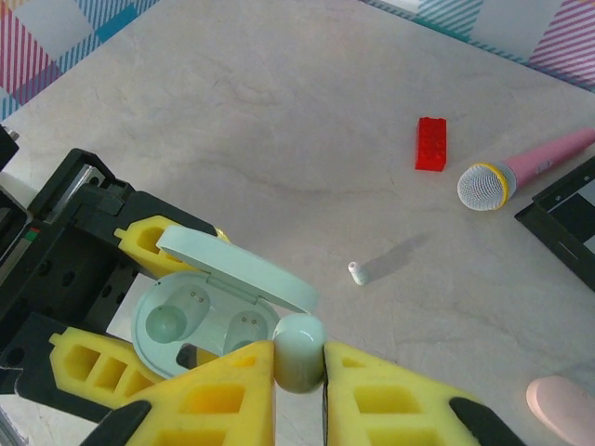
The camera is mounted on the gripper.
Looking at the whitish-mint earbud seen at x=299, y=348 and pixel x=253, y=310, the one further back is pixel x=253, y=310.
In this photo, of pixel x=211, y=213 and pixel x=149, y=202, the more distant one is pixel x=211, y=213.
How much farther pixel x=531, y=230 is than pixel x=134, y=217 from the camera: 23.8 cm.
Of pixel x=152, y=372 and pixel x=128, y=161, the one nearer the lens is pixel x=152, y=372.
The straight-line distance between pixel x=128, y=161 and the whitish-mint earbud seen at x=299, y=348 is 46.6 cm.
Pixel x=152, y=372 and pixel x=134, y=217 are 6.0 cm apart.
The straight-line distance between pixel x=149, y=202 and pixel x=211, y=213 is 28.6 cm.
